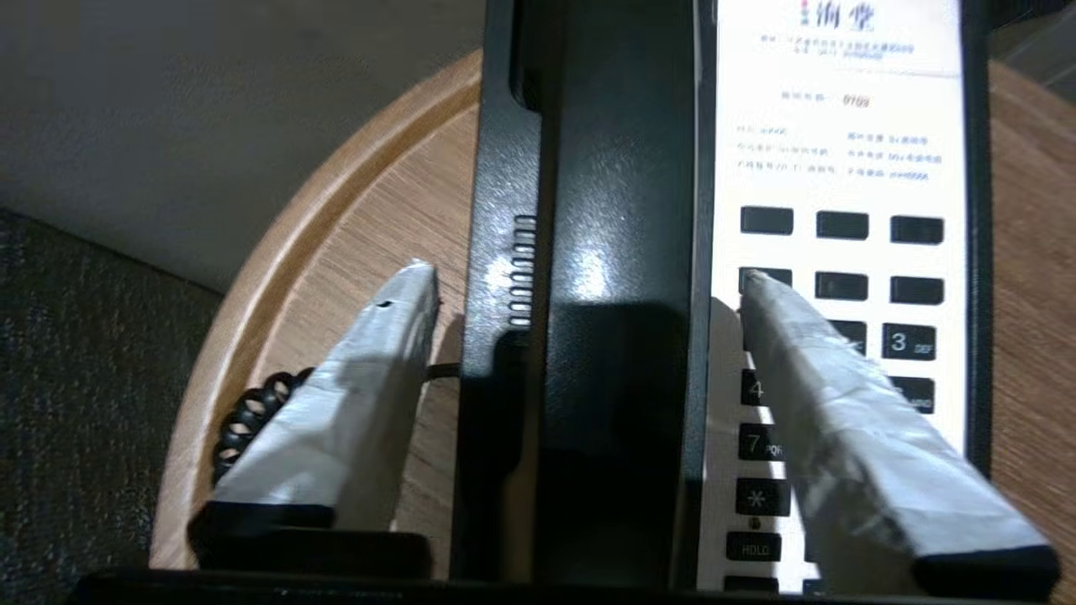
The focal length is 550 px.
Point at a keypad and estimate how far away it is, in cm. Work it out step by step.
Position in the image: (841, 286)
Edge pixels: (815, 286), (867, 286)
Apparent span = 867 - 815 = 52 px
Actual span ≈ 1.5 cm
Depth = focal length · actual span / apparent span = 550 · 1.5 / 52 = 15.9 cm
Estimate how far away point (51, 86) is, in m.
0.27
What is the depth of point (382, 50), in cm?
32.3
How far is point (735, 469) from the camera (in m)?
0.16
